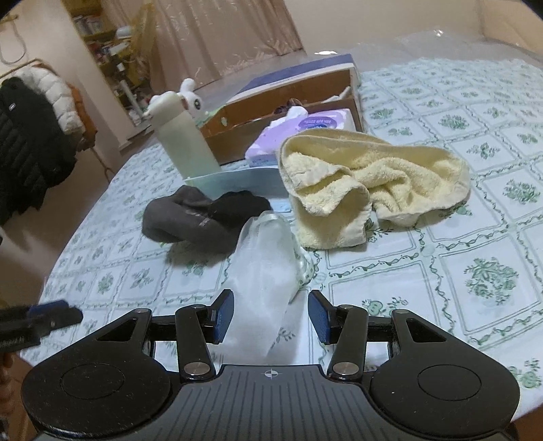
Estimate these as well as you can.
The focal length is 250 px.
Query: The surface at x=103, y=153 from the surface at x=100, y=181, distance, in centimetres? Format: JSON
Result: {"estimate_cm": 21.2}
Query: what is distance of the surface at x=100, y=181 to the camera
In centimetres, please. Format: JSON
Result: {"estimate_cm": 147.9}
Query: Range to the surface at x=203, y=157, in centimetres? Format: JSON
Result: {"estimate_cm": 39.4}
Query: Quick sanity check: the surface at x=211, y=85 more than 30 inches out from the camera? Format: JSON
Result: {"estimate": true}
